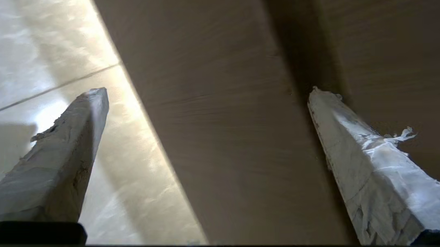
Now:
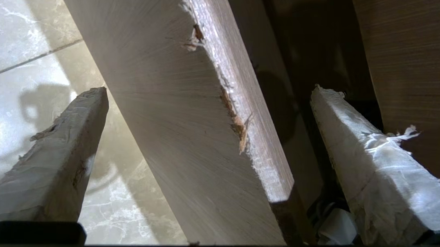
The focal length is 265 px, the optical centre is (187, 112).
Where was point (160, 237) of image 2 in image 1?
out of view
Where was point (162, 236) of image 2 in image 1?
out of view
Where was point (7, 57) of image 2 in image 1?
out of view
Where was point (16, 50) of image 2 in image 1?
out of view
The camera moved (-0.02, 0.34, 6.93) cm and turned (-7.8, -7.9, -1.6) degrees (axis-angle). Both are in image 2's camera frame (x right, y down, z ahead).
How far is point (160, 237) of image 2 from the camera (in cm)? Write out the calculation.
In image 1: out of view, so can't triangulate
Depth ≈ 54.0 cm
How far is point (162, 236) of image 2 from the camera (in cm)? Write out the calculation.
In image 1: out of view, so can't triangulate
Depth ≈ 54.1 cm
